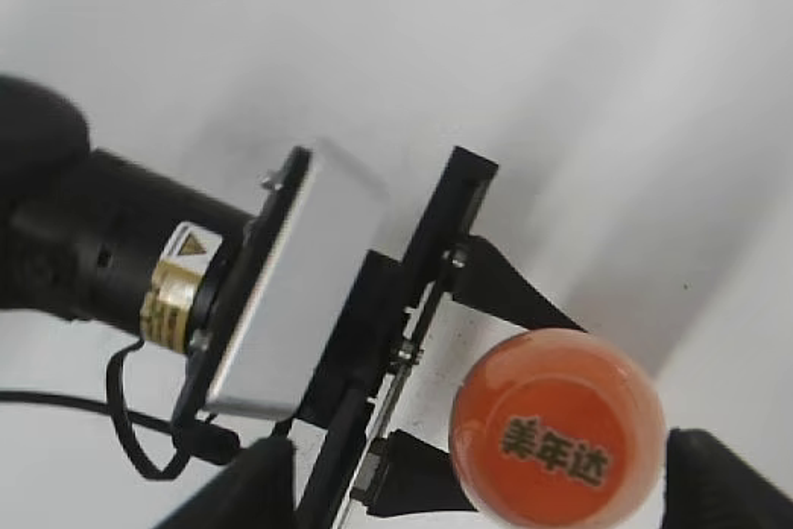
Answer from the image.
<question>How far off are the gripper fingertips from the orange cap? Report lengths in cm. No need to be exact. Format: JSON</question>
<answer>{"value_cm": 4}</answer>
